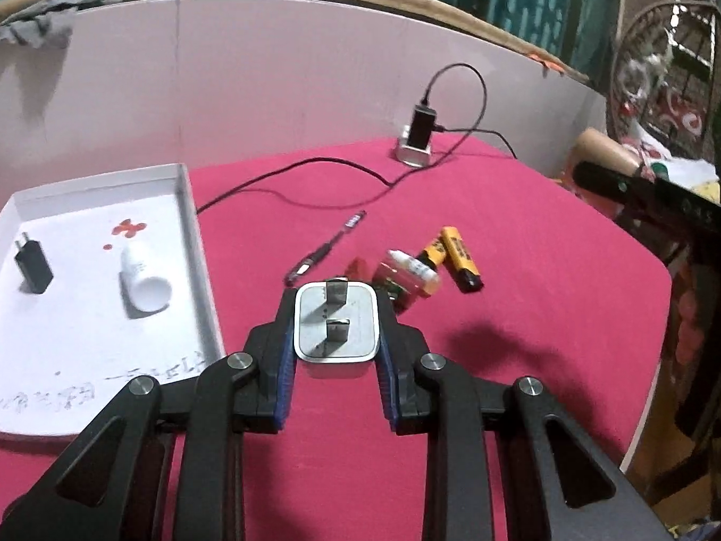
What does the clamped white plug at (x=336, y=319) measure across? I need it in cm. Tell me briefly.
2.6 centimetres, roughly.
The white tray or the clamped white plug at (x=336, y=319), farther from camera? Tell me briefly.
It's the white tray.
